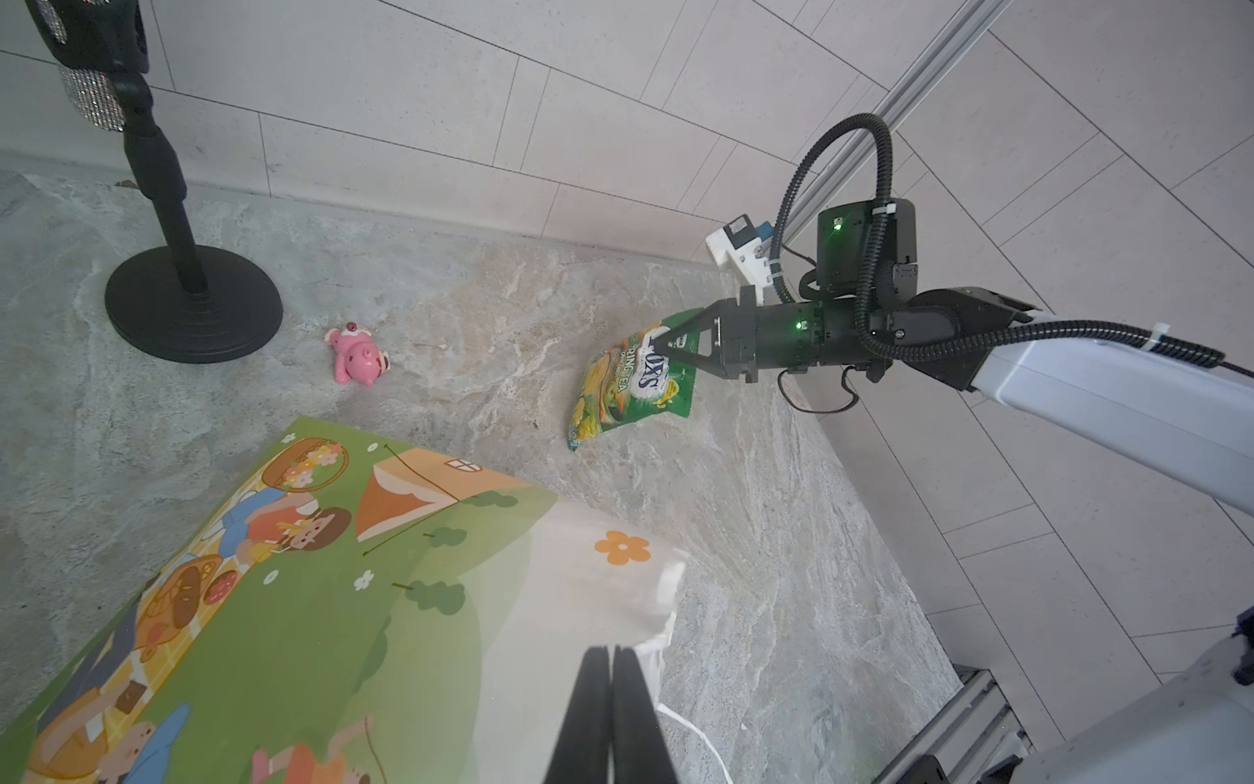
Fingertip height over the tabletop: 30.6 centimetres
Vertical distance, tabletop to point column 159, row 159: 14.2 centimetres
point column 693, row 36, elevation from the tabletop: 27.3 centimetres
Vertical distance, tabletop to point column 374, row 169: 4.0 centimetres
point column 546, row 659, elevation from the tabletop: 21.9 centimetres
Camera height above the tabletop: 40.2 centimetres
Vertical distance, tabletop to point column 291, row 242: 0.0 centimetres
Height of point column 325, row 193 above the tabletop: 0.0 centimetres
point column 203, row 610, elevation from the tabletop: 11.1 centimetres
